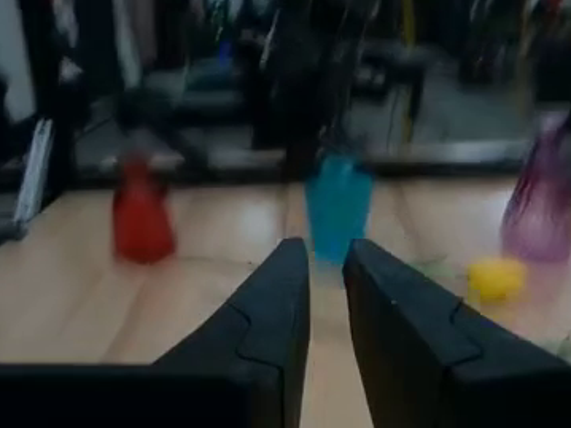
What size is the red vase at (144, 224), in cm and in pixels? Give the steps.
Actual span ≈ 10.7 cm
Edges: (144, 159), (144, 263)
Span in the image = 263 − 159 = 104 px
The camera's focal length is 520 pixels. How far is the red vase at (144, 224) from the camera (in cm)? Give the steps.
Depth = focal length × actual span / span in the image = 520 × 10.7 / 104 = 53.5 cm
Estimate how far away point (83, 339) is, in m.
0.408
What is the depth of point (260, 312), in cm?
7.1
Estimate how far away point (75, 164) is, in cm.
78.0
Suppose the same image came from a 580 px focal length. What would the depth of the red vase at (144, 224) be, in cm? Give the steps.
Depth = focal length × actual span / span in the image = 580 × 10.7 / 104 = 59.7 cm
